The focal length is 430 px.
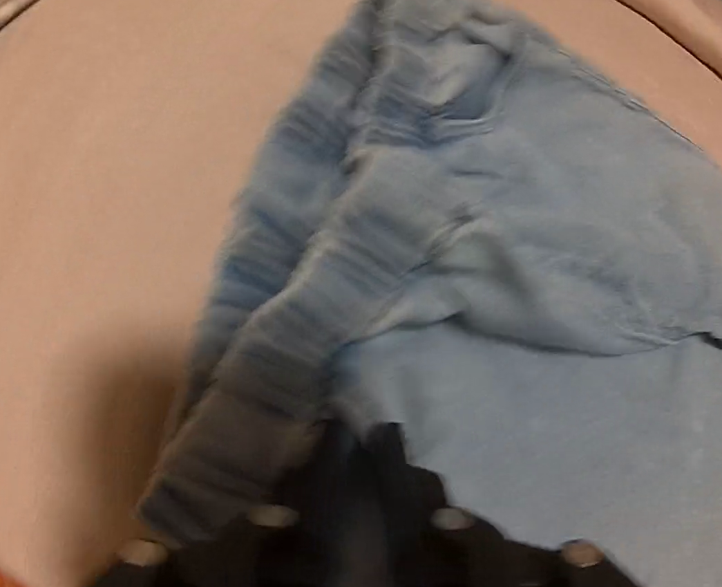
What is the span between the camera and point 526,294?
0.137m

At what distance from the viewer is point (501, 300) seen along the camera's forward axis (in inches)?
5.36

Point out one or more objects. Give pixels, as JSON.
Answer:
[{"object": "pants", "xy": [602, 306]}, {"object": "gathered waistband", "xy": [285, 265]}]

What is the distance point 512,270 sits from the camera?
0.137m

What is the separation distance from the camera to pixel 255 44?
0.171 meters

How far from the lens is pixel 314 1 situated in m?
0.205

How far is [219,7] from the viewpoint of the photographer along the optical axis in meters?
0.182

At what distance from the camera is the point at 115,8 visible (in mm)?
169
